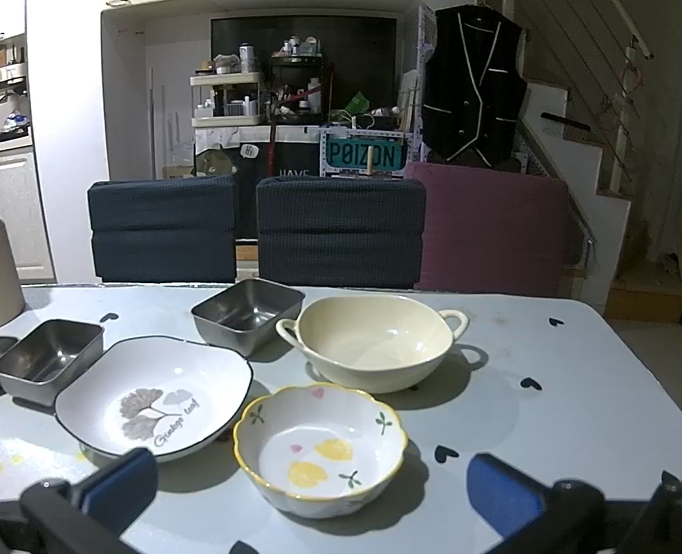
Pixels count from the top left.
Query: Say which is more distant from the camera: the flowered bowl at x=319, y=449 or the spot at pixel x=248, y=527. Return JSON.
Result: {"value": "flowered bowl at x=319, y=449"}
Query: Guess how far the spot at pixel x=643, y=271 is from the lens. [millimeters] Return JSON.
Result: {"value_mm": 2575}
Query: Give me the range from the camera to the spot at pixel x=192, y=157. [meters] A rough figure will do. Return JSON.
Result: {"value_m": 2.50}
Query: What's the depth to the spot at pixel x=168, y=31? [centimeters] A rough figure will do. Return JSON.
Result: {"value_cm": 222}
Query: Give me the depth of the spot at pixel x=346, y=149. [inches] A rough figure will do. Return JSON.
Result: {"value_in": 84}
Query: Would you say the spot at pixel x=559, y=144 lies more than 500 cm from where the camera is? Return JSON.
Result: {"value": false}
